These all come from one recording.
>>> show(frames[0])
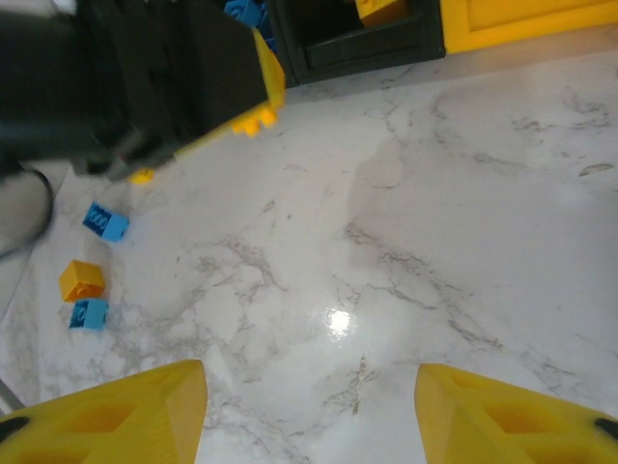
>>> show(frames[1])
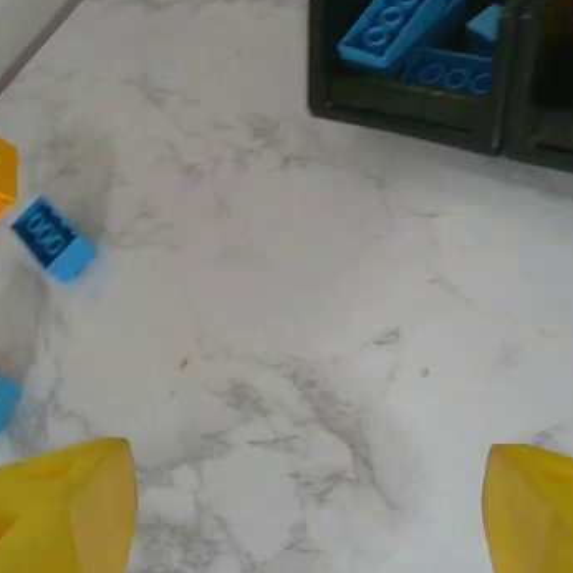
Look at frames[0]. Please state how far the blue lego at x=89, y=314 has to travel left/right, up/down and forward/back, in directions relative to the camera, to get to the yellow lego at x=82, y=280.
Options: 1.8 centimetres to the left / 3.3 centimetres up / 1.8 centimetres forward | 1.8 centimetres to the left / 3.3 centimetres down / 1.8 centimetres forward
1.8 centimetres to the left / 3.3 centimetres up / 1.8 centimetres forward

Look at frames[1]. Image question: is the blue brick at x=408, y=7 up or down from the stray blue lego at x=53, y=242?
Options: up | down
up

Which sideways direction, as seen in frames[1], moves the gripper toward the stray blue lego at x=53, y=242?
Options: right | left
left

